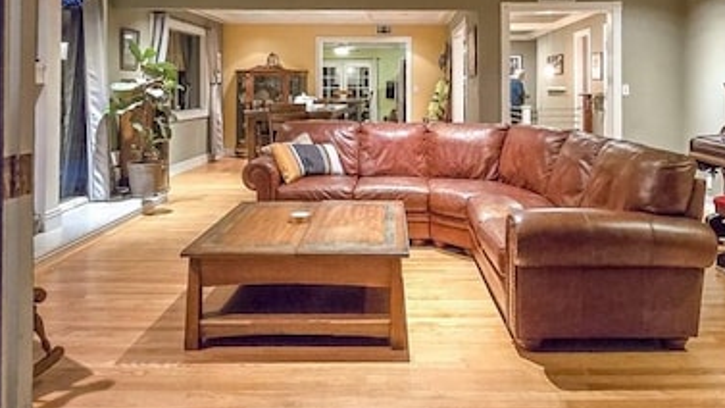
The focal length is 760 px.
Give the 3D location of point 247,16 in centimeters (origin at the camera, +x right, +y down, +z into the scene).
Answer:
(-174, -286, 1185)

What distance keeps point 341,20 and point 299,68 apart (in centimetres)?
121

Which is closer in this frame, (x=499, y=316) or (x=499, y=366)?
(x=499, y=366)

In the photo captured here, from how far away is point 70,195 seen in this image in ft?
26.5

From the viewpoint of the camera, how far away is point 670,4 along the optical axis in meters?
7.71

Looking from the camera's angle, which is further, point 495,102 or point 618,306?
point 495,102

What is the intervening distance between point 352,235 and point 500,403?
1207mm

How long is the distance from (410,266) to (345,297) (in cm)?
120

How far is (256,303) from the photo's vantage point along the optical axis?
3.99 metres

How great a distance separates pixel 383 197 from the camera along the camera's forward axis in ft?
18.9

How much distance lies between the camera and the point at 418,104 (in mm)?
12956

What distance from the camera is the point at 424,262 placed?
208 inches

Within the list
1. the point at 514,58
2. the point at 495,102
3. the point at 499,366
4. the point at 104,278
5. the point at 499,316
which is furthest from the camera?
the point at 514,58

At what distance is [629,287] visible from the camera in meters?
3.28

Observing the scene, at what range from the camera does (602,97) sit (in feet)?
27.5

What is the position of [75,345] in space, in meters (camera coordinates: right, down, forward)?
(-1.29, 0.64, 3.62)

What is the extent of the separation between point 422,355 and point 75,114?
584 centimetres

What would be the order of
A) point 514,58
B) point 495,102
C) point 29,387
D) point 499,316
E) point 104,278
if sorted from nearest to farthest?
1. point 29,387
2. point 499,316
3. point 104,278
4. point 495,102
5. point 514,58

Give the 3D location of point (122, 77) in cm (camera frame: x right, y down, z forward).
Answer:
(-256, -135, 848)

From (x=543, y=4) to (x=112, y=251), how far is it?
191 inches

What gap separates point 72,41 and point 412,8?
11.3 ft

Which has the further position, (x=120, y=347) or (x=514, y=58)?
(x=514, y=58)

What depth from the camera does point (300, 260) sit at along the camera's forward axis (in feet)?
11.2
